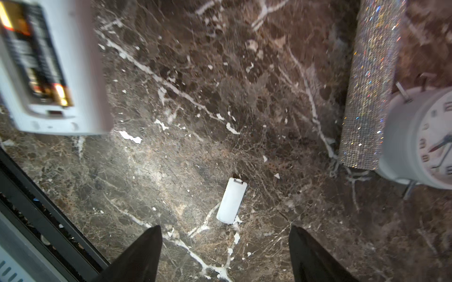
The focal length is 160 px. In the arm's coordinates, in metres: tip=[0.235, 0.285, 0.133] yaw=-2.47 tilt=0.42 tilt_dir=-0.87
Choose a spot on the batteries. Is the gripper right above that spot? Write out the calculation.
Batteries: at (41, 61)
Where the gripper would land: (223, 181)
Gap right in the image ≈ -0.095 m
Gap up in the image ≈ 0.094 m
Image right, in the arm's axes = (cos(yaw), sin(yaw)) = (cos(-2.47), sin(-2.47)) = (-0.783, -0.622)
Image up, in the arm's axes = (-sin(yaw), cos(yaw)) = (0.622, -0.783)
Move = gap right × image right + gap up × image up = -0.095 × (-0.783, -0.622) + 0.094 × (0.622, -0.783) = (0.133, -0.015) m
Target = tip + move = (0.235, 0.285) + (0.133, -0.015) = (0.368, 0.270) m
Length of the move = √(0.133² + (-0.015)²) = 0.134 m
Lined up (within 0.02 m)? 0.134 ≥ 0.02, so no
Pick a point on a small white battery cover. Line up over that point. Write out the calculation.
Small white battery cover: at (231, 200)
Where the gripper would land: (223, 181)
Gap right in the image ≈ 0.010 m
Gap up in the image ≈ -0.022 m
Image right, in the arm's axes = (cos(yaw), sin(yaw)) = (cos(-2.47), sin(-2.47)) = (-0.783, -0.622)
Image up, in the arm's axes = (-sin(yaw), cos(yaw)) = (0.622, -0.783)
Move = gap right × image right + gap up × image up = 0.010 × (-0.783, -0.622) + (-0.022) × (0.622, -0.783) = (-0.022, 0.011) m
Target = tip + move = (0.235, 0.285) + (-0.022, 0.011) = (0.213, 0.296) m
Length of the move = √((-0.022)² + 0.011²) = 0.025 m
Lined up before the move (within 0.02 m)? 0.025 ≥ 0.02, so no
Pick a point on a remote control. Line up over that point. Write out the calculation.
Remote control: at (80, 73)
Where the gripper would land: (223, 181)
Gap right in the image ≈ -0.081 m
Gap up in the image ≈ 0.090 m
Image right, in the arm's axes = (cos(yaw), sin(yaw)) = (cos(-2.47), sin(-2.47)) = (-0.783, -0.622)
Image up, in the arm's axes = (-sin(yaw), cos(yaw)) = (0.622, -0.783)
Move = gap right × image right + gap up × image up = -0.081 × (-0.783, -0.622) + 0.090 × (0.622, -0.783) = (0.119, -0.020) m
Target = tip + move = (0.235, 0.285) + (0.119, -0.020) = (0.354, 0.265) m
Length of the move = √(0.119² + (-0.020)²) = 0.121 m
Lined up before the move (within 0.02 m)? 0.121 ≥ 0.02, so no
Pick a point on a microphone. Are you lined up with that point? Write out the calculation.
Microphone: at (369, 93)
Where the gripper would land: (223, 181)
Gap right in the image ≈ 0.163 m
Gap up in the image ≈ 0.102 m
Image right, in the arm's axes = (cos(yaw), sin(yaw)) = (cos(-2.47), sin(-2.47)) = (-0.783, -0.622)
Image up, in the arm's axes = (-sin(yaw), cos(yaw)) = (0.622, -0.783)
Move = gap right × image right + gap up × image up = 0.163 × (-0.783, -0.622) + 0.102 × (0.622, -0.783) = (-0.064, -0.181) m
Target = tip + move = (0.235, 0.285) + (-0.064, -0.181) = (0.171, 0.104) m
Length of the move = √((-0.064)² + (-0.181)²) = 0.192 m
Lined up (within 0.02 m)? 0.192 ≥ 0.02, so no
